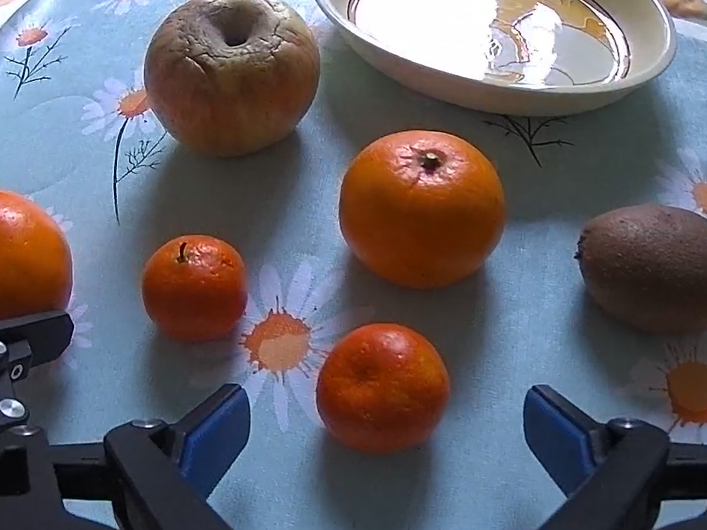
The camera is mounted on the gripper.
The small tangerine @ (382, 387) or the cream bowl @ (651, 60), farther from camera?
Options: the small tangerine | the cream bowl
the cream bowl
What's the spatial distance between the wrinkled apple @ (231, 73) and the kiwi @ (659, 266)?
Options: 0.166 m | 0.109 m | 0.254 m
0.166 m
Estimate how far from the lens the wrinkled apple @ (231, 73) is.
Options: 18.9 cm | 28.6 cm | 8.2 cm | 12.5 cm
18.9 cm
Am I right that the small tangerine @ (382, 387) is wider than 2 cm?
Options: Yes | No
Yes
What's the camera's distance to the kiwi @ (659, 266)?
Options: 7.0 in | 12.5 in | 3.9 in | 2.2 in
7.0 in
